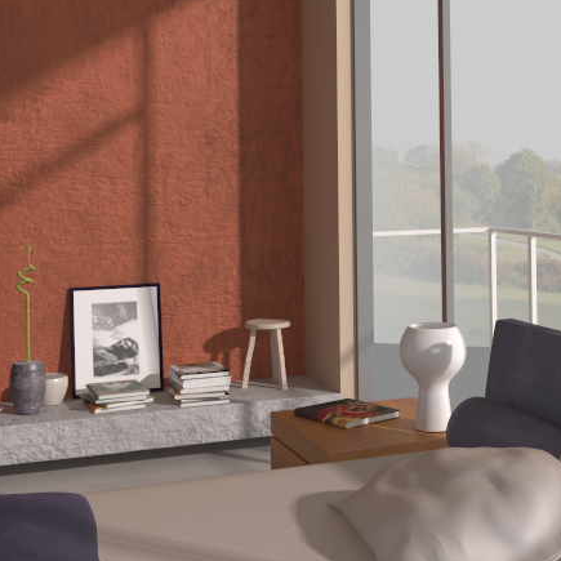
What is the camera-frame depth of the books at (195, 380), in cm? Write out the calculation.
Edge pixels: (167, 377), (230, 383)
Real size across the view: about 31.8 cm
Size in the image = sqrt((230 - 167)^2 + (383 - 377)^2) = 63 px
Focal length: about 1140 px
Depth = focal length * real size / size in the image = 1140 * 31.8 / 63 = 575.4 cm
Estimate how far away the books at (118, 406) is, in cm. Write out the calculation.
Edge pixels: (86, 404), (147, 403)
Real size across the view: about 30.0 cm
Size in the image = sqrt((147 - 86)^2 + (404 - 403)^2) = 61 px
Depth = focal length * real size / size in the image = 1140 * 30.0 / 61 = 560.7 cm
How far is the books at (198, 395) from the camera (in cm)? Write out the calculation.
Edge pixels: (168, 390), (229, 392)
Real size across the view: about 30.8 cm
Size in the image = sqrt((229 - 168)^2 + (392 - 390)^2) = 61 px
Depth = focal length * real size / size in the image = 1140 * 30.8 / 61 = 575.6 cm
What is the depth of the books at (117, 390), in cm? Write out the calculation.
Edge pixels: (89, 394), (149, 388)
Real size across the view: about 29.5 cm
Size in the image = sqrt((149 - 89)^2 + (394 - 388)^2) = 60 px
Depth = focal length * real size / size in the image = 1140 * 29.5 / 60 = 560.5 cm
